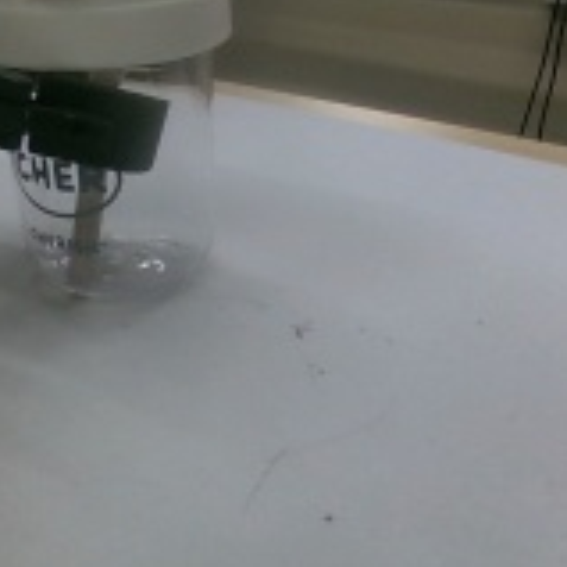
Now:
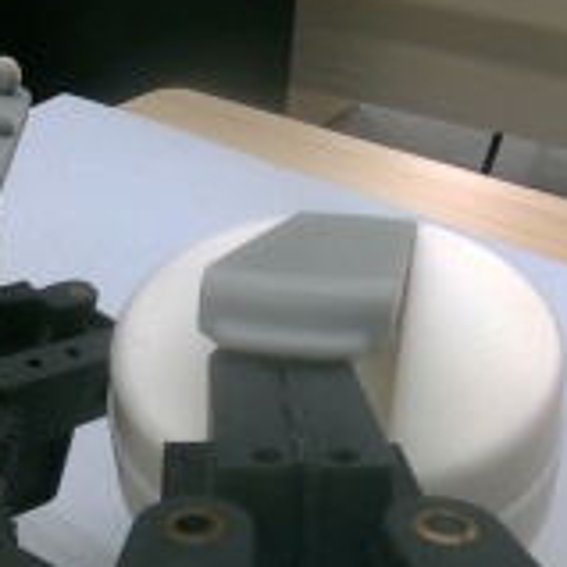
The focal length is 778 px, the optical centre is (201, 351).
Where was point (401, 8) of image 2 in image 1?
[270, 50]
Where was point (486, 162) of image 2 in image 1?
hidden
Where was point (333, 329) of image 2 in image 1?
out of view
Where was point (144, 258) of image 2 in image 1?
hidden
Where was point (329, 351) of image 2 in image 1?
out of view
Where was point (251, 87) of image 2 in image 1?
hidden
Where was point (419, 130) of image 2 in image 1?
hidden
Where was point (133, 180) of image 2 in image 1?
hidden
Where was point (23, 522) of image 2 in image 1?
out of view
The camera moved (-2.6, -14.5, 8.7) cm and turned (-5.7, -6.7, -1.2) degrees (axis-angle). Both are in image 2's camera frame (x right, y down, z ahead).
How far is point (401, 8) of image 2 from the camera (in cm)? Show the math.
Match in image 1: (270, 50)
Lens distortion: small
With the camera's turn undone = (270, 50) rotated by (5.7, 6.7, 1.2) degrees = (376, -47)
Disparity in y = -47 − 8 = -55 px
Pixels from centre = -47 − 351 = -398 px
Depth = (focal length × move down − pixels from centre × move ahead) ÷ disparity = (778 × (-14.5) − (-398) × 8.7) ÷ (-55) = (-11281 − (-3462.6)) ÷ (-55) = -7818.4 ÷ (-55) = 142.2 cm
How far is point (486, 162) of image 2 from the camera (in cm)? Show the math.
Match in image 1: hidden, so can't triangulate
Depth by eye ≈ 181.3 cm
